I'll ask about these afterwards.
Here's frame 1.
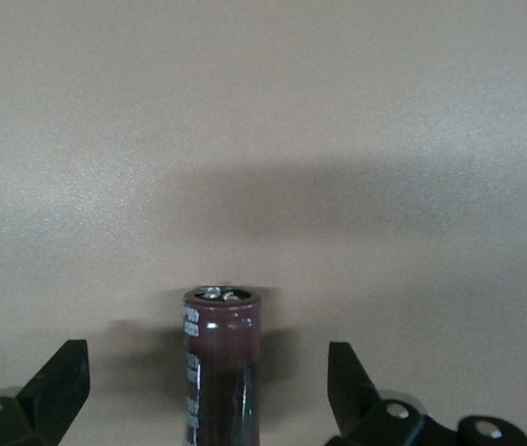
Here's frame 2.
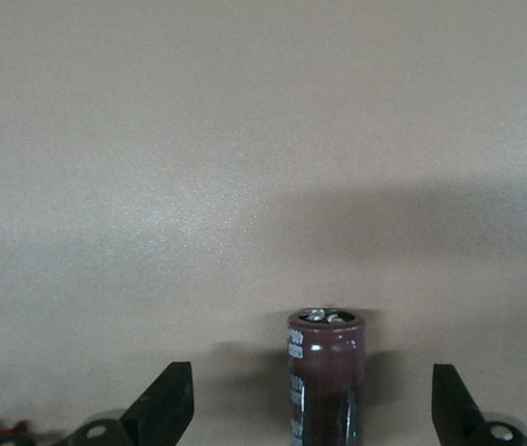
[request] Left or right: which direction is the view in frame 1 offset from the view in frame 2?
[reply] right
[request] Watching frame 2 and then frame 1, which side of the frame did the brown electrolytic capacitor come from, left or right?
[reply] right
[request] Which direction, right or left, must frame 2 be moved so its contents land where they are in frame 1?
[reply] left
